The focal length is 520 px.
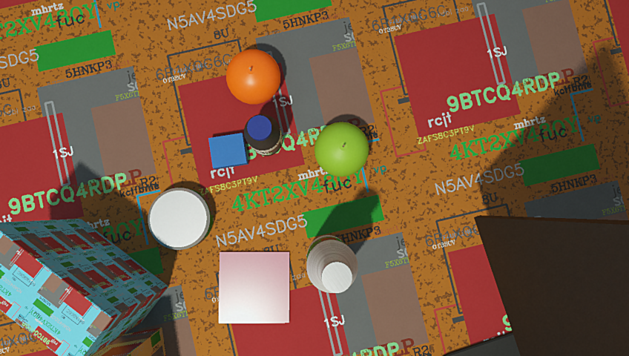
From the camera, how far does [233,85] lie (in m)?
0.694

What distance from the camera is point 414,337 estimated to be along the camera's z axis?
2.405ft

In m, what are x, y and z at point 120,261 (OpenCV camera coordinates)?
(-0.259, 0.111, 0.688)

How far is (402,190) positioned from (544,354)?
0.296m

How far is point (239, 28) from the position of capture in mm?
757

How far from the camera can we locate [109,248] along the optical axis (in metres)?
0.704

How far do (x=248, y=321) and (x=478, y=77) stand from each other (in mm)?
484

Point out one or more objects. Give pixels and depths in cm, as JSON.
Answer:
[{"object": "bottle", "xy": [331, 264], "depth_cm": 50.9}, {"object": "tile", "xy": [254, 287], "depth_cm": 72.8}, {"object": "block", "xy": [228, 151], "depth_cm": 72.3}]

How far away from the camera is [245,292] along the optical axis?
2.387 ft

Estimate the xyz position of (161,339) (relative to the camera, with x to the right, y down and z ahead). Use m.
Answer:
(-0.213, 0.224, 0.717)

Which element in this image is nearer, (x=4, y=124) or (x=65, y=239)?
(x=65, y=239)

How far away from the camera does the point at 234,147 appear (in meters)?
0.723

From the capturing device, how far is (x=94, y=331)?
0.519 m

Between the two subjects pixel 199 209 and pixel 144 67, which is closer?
pixel 199 209

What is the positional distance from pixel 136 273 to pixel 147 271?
40 millimetres

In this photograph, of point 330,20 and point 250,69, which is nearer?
point 250,69

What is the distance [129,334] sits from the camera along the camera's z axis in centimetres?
72.0

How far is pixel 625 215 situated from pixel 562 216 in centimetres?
9.2
